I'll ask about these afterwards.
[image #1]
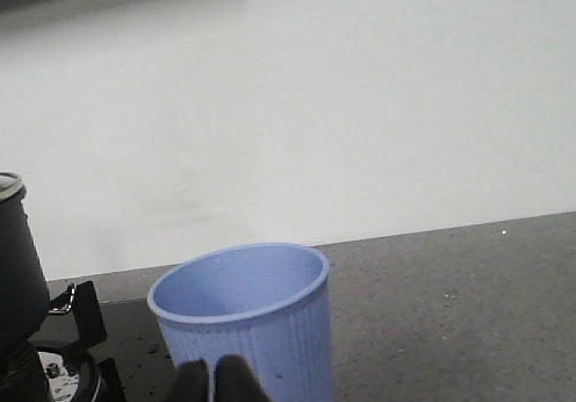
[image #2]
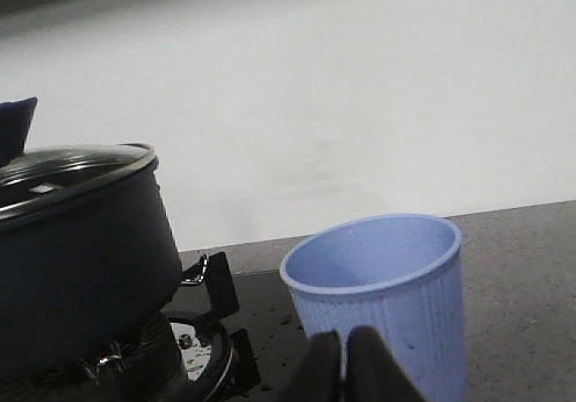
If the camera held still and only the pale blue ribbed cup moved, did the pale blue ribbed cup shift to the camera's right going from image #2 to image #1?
No.
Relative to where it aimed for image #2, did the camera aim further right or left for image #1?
Right.
